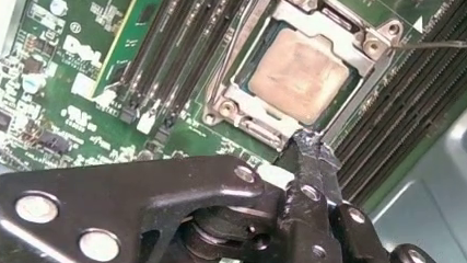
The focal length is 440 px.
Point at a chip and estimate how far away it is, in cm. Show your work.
Position in the image: (300, 76)
Opposite edges: (278, 108), (323, 39)
Apparent size = sqrt((323 - 278)**2 + (108 - 39)**2) = 82 px
Actual size ~ 4.3 cm
Depth = focal length * actual size / apparent size = 440 * 4.3 / 82 = 23.1 cm
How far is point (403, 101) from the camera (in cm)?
23.9
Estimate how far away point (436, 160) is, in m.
0.249
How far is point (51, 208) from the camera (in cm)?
7.1
